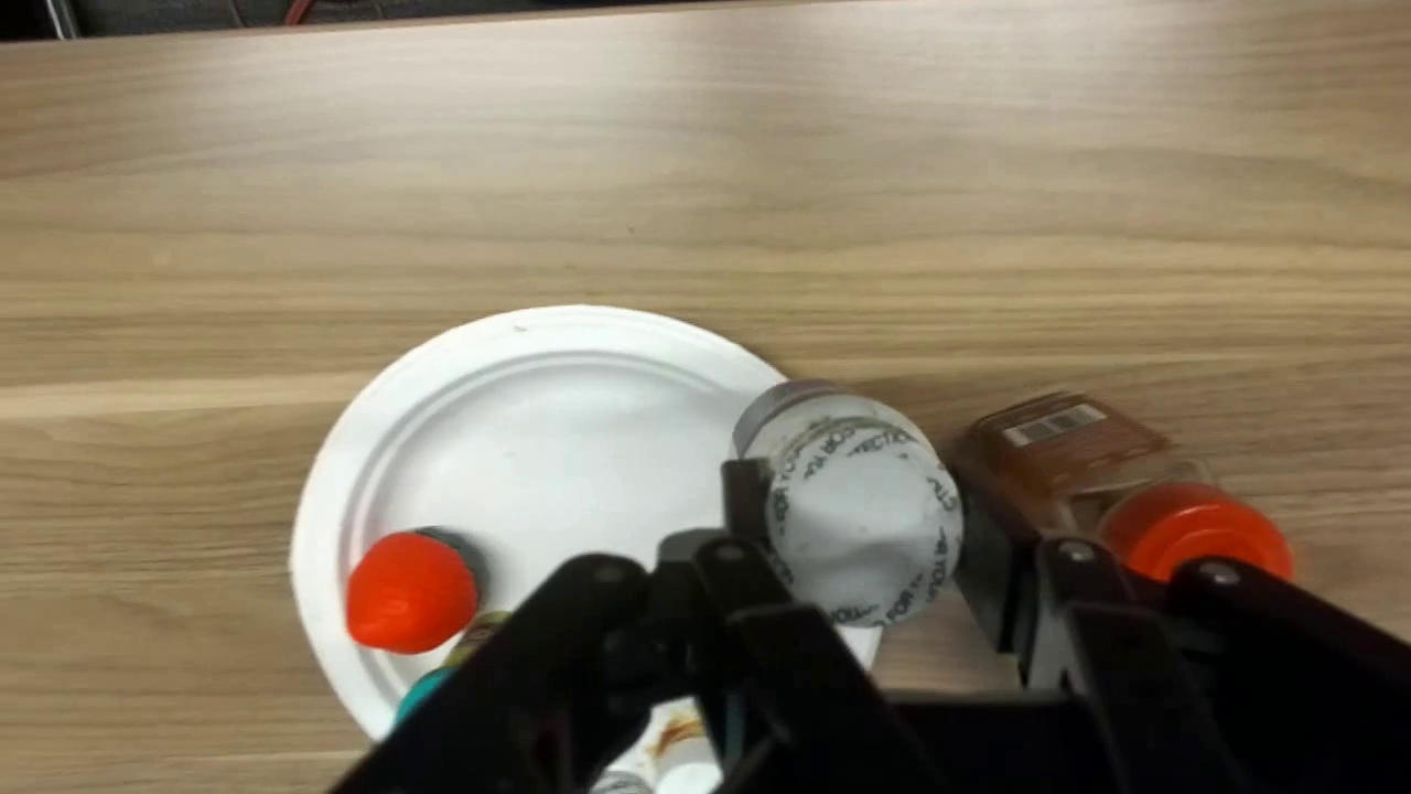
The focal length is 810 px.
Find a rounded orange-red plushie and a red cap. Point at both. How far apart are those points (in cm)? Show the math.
Rounded orange-red plushie: pixel (413, 597), depth ≈ 28.1 cm
Red cap: pixel (1177, 522), depth ≈ 20.1 cm
Gap in the image plane ≈ 22.3 cm
Depth gap = 28.1 − 20.1 = 8.0 cm
Straight-line distance = √(gap in the image plane² + depth gap²) = √(22.3² + 8.0²) = 23.7 cm
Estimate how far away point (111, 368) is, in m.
0.30
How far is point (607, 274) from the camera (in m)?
0.29
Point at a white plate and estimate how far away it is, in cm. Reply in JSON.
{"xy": [536, 437], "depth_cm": 30.4}
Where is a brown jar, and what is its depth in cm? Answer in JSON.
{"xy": [1089, 472], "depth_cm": 23.4}
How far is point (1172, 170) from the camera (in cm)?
28.1
